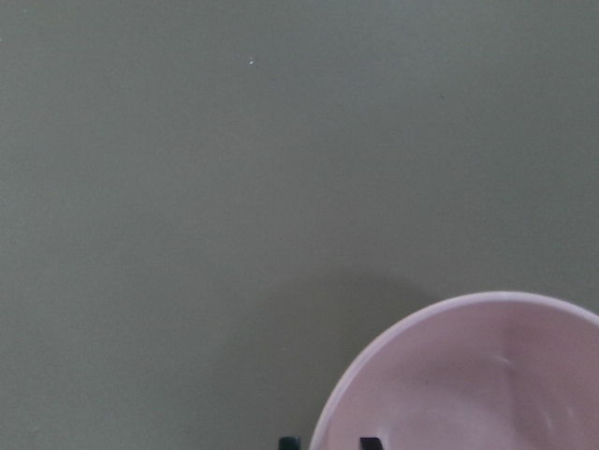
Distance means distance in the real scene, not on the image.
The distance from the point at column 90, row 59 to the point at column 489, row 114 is 19.9 cm.
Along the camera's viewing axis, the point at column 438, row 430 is 18.8 cm out.
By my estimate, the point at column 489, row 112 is 21.5 cm from the camera.
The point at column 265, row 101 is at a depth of 21.3 cm.
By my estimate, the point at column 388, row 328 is 20.1 cm from the camera.
